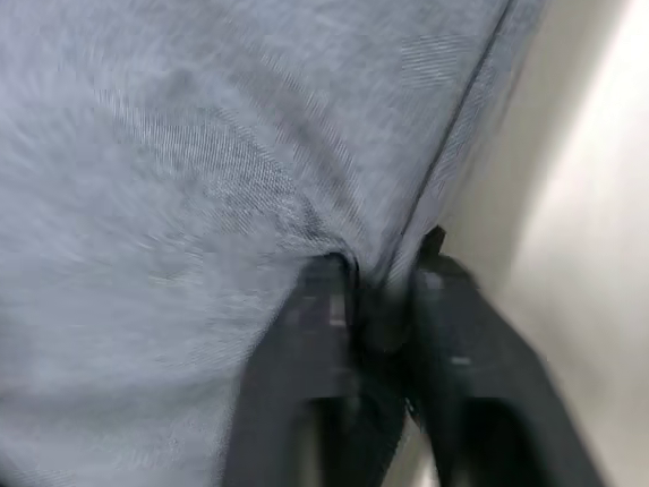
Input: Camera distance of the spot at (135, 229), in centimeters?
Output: Its depth is about 11.1cm.
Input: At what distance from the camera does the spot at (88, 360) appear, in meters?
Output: 0.125m.
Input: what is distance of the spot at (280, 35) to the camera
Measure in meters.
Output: I'd estimate 0.092m.
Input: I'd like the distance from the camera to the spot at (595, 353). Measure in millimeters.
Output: Depth: 94mm.
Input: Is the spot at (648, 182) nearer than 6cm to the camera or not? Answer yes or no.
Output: No.
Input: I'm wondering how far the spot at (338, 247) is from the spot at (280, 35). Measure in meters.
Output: About 0.046m apart.
